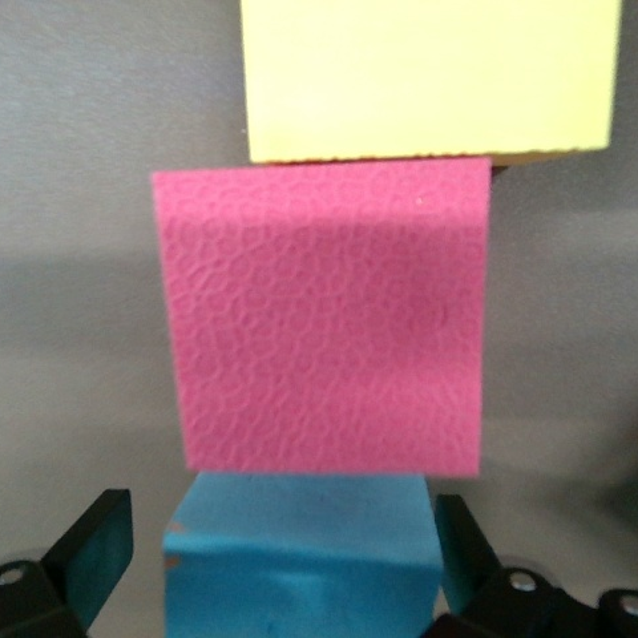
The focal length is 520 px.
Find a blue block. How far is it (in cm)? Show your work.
Location: (299, 558)
Opposite edges: (165, 555), (440, 555)
Size in pixels = 440 - 165 = 275 px
True size: about 5.9 cm
Depth = focal length * true size / size in pixels = 520 * 5.9 / 275 = 11.2 cm
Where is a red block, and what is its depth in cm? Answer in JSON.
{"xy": [319, 319], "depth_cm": 9.4}
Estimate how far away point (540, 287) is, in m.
0.147
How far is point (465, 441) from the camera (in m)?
0.098
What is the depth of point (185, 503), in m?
0.121
